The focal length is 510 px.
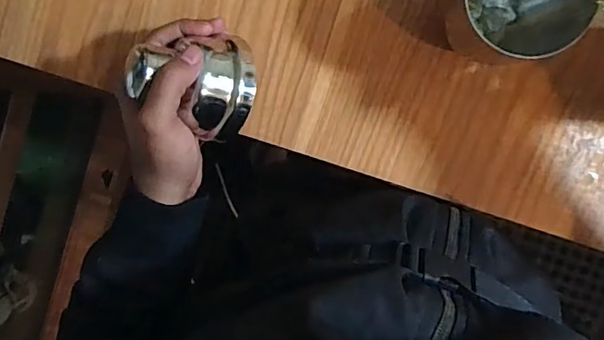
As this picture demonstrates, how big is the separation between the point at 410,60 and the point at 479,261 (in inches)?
6.85

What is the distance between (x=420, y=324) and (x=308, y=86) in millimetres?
225

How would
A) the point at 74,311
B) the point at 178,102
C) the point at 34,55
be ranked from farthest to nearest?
1. the point at 34,55
2. the point at 74,311
3. the point at 178,102

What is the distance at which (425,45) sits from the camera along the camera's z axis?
0.440m

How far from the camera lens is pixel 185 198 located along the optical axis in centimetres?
38.9

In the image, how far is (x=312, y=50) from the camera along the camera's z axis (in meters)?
0.441

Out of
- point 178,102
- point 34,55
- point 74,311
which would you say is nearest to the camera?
point 178,102

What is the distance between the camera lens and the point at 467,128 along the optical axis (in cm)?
44.9

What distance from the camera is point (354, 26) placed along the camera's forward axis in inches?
17.25

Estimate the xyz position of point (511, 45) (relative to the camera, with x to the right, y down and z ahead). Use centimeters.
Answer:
(16.9, -10.1, 43.2)

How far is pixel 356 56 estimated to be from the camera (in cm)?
44.1

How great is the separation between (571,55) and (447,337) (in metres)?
0.276

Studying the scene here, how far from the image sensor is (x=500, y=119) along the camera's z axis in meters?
0.449

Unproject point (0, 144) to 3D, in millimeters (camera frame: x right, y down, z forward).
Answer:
(-386, -33, 621)

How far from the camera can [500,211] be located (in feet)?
1.487

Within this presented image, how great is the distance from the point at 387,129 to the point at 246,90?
0.141m

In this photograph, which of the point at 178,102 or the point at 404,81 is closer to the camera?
the point at 178,102

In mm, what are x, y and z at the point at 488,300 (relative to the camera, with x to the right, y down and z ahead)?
(120, 85, 346)

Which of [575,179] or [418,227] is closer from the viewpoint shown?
[418,227]

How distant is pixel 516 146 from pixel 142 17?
34.0cm

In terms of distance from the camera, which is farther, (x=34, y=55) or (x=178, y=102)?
(x=34, y=55)

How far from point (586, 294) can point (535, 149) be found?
1.266m

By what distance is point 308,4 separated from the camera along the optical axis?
17.18 inches
